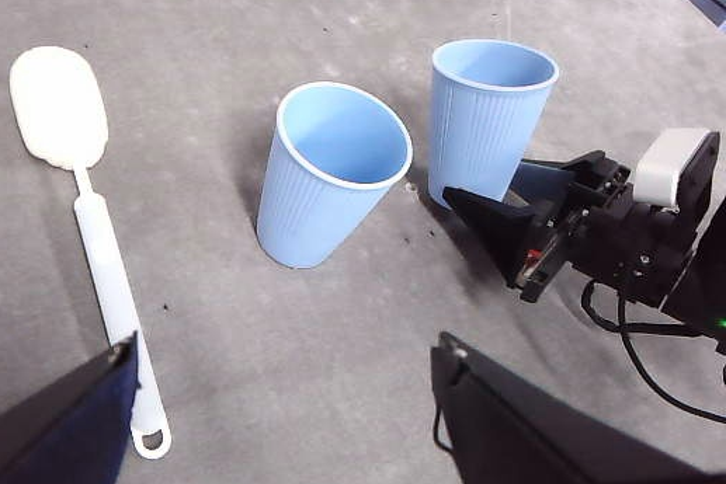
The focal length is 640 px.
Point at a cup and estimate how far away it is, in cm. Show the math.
Pixel: (340, 149)
Edge pixels: (257, 231), (377, 99)
Size in the image = sqrt((377 - 257)^2 + (231 - 99)^2) = 178 px
Actual size ≈ 11.8 cm
Depth = focal length * actual size / size in the image = 640 * 11.8 / 178 = 42.4 cm
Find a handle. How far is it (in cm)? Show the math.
Pixel: (90, 206)
Edge pixels: (89, 191), (157, 458)
Size in the image = sqrt((157 - 89)^2 + (458 - 191)^2) = 276 px
Actual size ≈ 16.8 cm
Depth = focal length * actual size / size in the image = 640 * 16.8 / 276 = 39.0 cm
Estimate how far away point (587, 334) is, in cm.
48.1
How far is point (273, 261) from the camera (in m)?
0.44
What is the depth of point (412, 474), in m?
0.38
